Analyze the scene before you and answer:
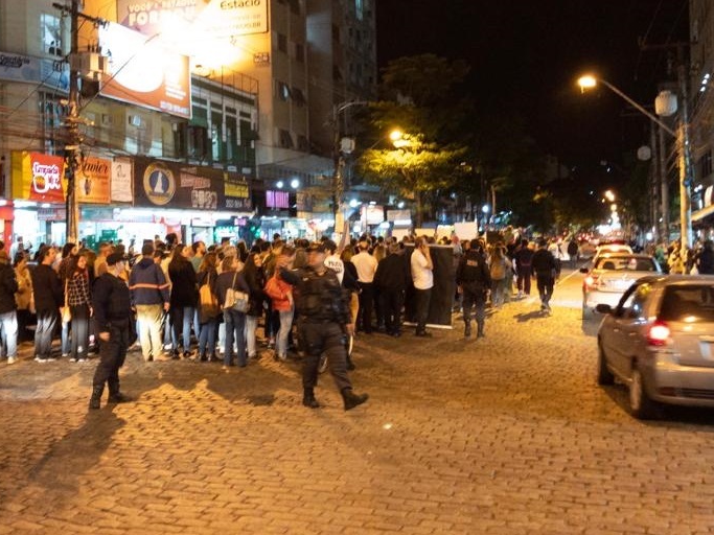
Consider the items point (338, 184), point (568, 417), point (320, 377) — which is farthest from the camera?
point (338, 184)

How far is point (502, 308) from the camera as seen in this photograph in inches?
896

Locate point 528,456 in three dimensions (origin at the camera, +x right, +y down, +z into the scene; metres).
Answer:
(1.52, 1.68, 7.75)

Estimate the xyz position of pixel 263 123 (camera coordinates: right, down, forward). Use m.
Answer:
(-4.81, -7.42, 43.83)

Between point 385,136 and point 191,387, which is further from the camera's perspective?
point 385,136

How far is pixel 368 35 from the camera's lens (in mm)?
73007

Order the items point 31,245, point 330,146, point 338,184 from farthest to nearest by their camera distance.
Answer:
1. point 330,146
2. point 338,184
3. point 31,245

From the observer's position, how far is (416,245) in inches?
639

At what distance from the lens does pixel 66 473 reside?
7000 mm

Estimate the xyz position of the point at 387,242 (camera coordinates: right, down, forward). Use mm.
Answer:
(639, -524, 18296)

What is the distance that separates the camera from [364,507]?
20.4 feet

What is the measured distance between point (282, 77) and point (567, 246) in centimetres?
2244

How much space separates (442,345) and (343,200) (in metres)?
23.2

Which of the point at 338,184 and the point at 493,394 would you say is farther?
the point at 338,184

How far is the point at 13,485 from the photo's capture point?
261 inches

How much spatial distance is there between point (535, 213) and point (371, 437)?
73314 millimetres

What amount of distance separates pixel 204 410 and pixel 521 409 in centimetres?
359

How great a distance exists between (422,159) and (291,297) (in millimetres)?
26333

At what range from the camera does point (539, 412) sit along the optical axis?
31.7 ft

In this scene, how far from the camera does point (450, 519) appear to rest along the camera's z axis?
5.98 meters

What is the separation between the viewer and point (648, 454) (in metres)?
7.92

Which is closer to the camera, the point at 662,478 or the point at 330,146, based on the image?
the point at 662,478

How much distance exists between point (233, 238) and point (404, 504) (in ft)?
101
